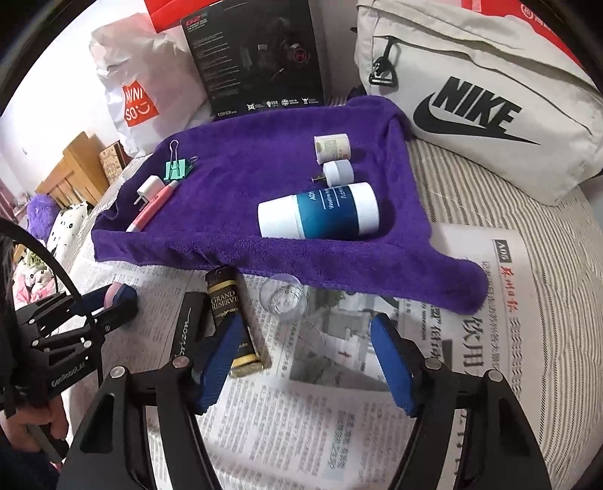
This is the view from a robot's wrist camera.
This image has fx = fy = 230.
What's the distance from my viewpoint to the surface at [475, 268]? Round it. Tell me briefly.
=> I'd say 11 cm.
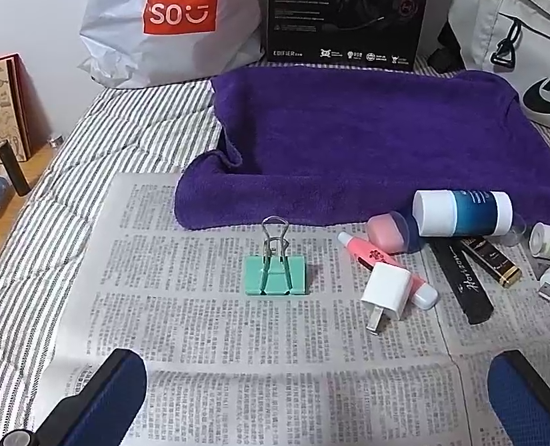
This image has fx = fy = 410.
What's the distance from my viewpoint to the surface at [340, 51]? Round it. Tell me briefly.
=> I'd say 53 cm.
